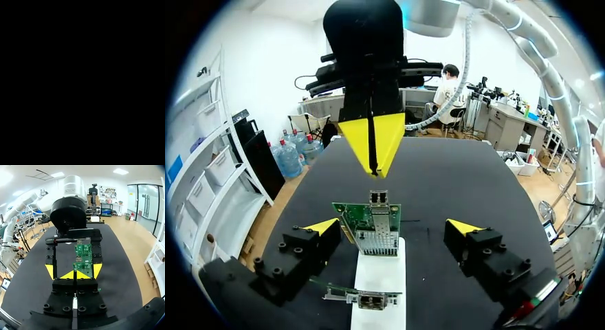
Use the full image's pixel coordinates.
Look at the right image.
Question: I'd like the distance from the camera to the point at column 271, row 180. In inches, please. Answer in a sentence.
Answer: As far as I can tell, the point at column 271, row 180 is 46.8in from the camera.

Question: Is the point at column 460, row 111 more in the foreground than the optical module at column 378, row 198?
Answer: no

Question: Could you tell me how far apart the optical module at column 378, row 198 and the point at column 271, row 180 really are in inches? Answer in a sentence.
Answer: The distance of the optical module at column 378, row 198 from the point at column 271, row 180 is about 66.6in.

Question: Compared to the point at column 472, row 194, how much farther from the lens is the point at column 444, row 176 in inches? Answer in a sentence.
Answer: Seen from the camera, the point at column 444, row 176 lies further off than the point at column 472, row 194 by about 2.2in.

Question: Could you estimate how much farther the point at column 289, row 144 is from the camera than the point at column 294, row 236 in inches? Answer in a sentence.
Answer: How much farther the point at column 289, row 144 is than the point at column 294, row 236 from the camera: 51.5in.

Question: How far do you reckon the point at column 460, row 111 is from the point at column 444, row 176 in inches? Answer in a sentence.
Answer: The distance of the point at column 460, row 111 from the point at column 444, row 176 is about 63.6in.

Question: Work out how far the point at column 511, row 211 is from the camera's viewpoint. In inches, please. Answer in a sentence.
Answer: The point at column 511, row 211 is at a depth of 10.4in.

Question: For the log: distance between the point at column 472, row 194 and the point at column 289, row 144 in inches? Answer in a sentence.
Answer: The vector from the point at column 472, row 194 to the point at column 289, row 144 has a length of 70.5in.

